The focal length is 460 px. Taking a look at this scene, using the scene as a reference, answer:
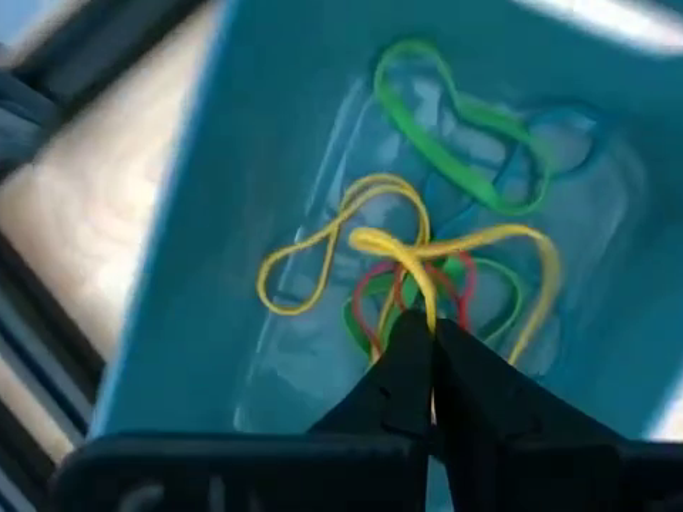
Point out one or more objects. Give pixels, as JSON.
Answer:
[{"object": "yellow rubber band", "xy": [421, 270]}]

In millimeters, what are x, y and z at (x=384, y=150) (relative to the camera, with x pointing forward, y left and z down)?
(168, -16, -39)

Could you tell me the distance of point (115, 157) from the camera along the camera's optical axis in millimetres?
188

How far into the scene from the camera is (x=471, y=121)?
0.16 metres

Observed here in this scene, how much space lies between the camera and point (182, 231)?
11.4 cm

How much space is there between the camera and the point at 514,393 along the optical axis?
67 mm

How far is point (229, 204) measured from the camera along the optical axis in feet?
0.43

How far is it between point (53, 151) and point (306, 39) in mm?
126

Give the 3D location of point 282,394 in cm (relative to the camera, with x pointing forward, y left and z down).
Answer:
(19.1, 2.4, 5.7)

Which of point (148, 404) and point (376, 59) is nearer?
point (148, 404)

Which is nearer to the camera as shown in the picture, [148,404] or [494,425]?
[494,425]

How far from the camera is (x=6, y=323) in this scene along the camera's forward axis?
0.629ft

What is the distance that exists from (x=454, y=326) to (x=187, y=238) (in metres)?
0.07

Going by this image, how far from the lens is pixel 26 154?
0.17 m

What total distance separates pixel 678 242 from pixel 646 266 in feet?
0.04

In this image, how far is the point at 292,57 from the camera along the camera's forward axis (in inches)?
4.94

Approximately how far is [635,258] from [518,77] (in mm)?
75

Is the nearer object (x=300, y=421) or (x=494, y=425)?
(x=494, y=425)
